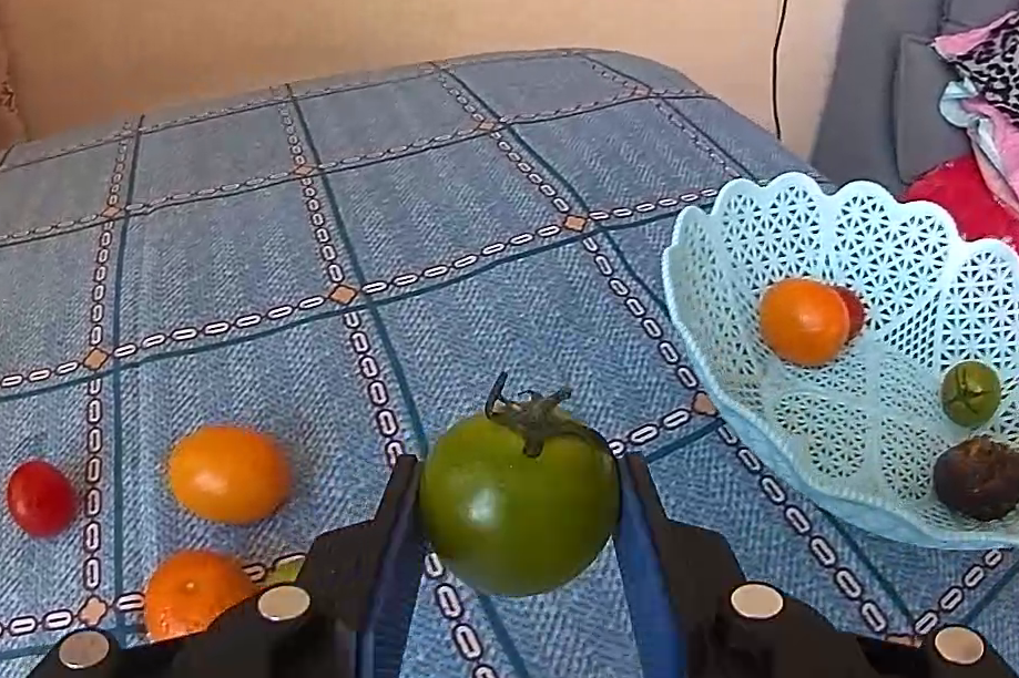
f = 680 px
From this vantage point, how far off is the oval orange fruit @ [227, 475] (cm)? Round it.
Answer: About 21 centimeters from the camera.
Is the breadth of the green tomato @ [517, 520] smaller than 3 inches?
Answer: Yes.
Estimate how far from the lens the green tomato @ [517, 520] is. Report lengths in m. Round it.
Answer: 0.10 meters, roughly.
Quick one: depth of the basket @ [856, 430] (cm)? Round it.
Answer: 26 centimeters.
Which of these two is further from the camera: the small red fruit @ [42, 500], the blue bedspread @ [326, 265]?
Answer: I'd go with the blue bedspread.
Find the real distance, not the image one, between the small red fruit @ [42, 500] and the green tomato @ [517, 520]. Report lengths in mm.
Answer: ~205 millimeters
